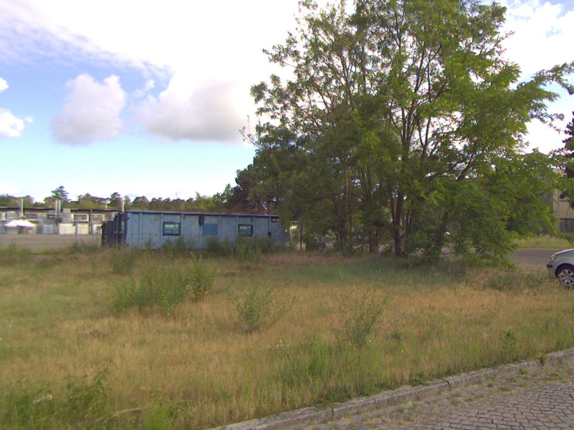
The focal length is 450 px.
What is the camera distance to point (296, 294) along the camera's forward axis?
8.85 meters

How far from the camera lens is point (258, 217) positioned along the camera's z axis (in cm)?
1968

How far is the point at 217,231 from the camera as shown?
18.8 metres

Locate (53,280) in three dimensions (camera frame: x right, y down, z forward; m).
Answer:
(-5.58, 1.52, 11.65)

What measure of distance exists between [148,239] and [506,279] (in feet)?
41.7

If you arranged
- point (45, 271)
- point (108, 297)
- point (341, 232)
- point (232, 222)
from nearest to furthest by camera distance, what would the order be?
point (108, 297) → point (45, 271) → point (341, 232) → point (232, 222)

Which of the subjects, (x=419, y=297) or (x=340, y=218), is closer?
(x=419, y=297)

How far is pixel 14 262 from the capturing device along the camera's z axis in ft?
46.3

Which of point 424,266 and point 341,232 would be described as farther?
point 341,232

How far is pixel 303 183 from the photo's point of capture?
16348 millimetres

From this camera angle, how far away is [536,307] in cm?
741

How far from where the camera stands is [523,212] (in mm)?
11114

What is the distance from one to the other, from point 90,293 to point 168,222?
8.44 meters

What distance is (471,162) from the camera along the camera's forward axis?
38.9 ft

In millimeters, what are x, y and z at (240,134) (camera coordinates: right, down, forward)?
(-1967, -3358, 20044)

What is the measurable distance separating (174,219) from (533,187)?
1279 cm

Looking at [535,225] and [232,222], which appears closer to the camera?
[535,225]

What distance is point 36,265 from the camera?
44.9 feet

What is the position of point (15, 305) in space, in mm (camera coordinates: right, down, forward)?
(-4832, 1578, 8759)

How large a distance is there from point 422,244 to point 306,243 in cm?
686

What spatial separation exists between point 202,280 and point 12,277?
6.16 metres

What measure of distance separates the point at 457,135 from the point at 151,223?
37.9 ft

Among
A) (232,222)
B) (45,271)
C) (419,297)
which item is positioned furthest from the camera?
(232,222)
